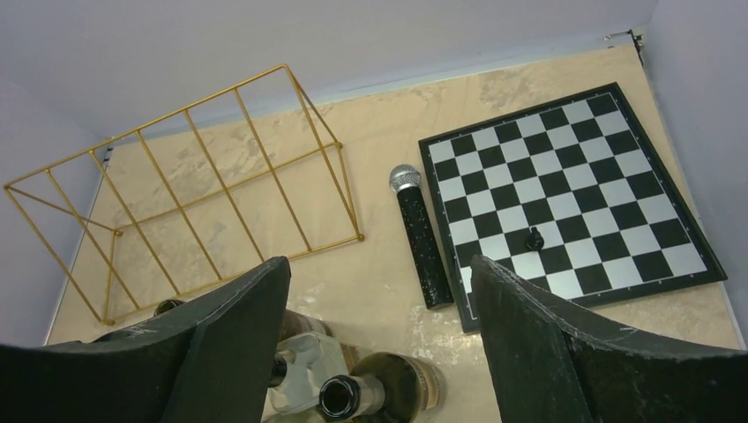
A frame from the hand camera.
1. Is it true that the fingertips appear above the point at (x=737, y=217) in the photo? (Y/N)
N
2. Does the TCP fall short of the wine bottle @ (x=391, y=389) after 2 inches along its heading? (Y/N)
N
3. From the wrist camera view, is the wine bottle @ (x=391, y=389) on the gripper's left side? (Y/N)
N
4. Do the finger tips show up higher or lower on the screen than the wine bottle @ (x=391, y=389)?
higher
